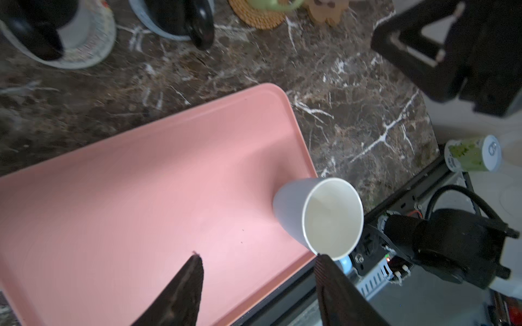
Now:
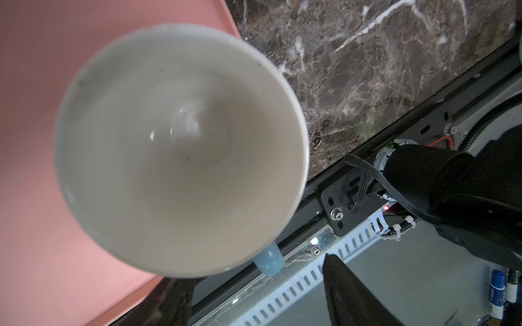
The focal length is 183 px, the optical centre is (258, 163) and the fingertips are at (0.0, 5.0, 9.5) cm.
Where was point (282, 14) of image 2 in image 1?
[325, 146]
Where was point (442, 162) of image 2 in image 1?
[414, 226]
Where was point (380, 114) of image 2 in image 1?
[376, 195]
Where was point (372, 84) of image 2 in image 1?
[369, 179]
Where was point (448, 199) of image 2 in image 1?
[420, 250]
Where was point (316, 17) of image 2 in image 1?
[340, 147]
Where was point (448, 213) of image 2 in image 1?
[422, 257]
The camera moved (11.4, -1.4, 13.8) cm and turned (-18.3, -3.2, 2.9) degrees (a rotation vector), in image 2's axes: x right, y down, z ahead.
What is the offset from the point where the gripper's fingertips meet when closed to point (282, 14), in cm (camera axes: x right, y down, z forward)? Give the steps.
Same point in image 1: (325, 146)
Lens distortion: small, but non-square pixels can throw off triangulation
Depth ≈ 15.9 cm
Right of the camera ≈ 2.1 cm
Down from the camera ≈ -12.1 cm
Offset = (right, down, depth) - fingertips = (2.1, -12.1, 15.9) - (0.0, 5.0, 9.5) = (2.1, -17.1, 6.4) cm
If I closed now, would that point be between the fingertips? no
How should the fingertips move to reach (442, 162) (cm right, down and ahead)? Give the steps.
Same point in image 1: (414, 226)
Lens distortion: small, but non-square pixels can throw off triangulation
Depth ≈ 16.4 cm
Right of the camera = (x - centre x) * depth / focal length = (442 - 258) * 16.4 / 183 = 16.5 cm
Down from the camera = (y - centre y) * depth / focal length = (162 - 163) * 16.4 / 183 = -0.1 cm
Offset = (right, down, depth) - fingertips = (16.5, -0.1, 16.4) - (0.0, 5.0, 9.5) = (16.5, -5.1, 6.9) cm
If I closed now, would that point be between the fingertips? no
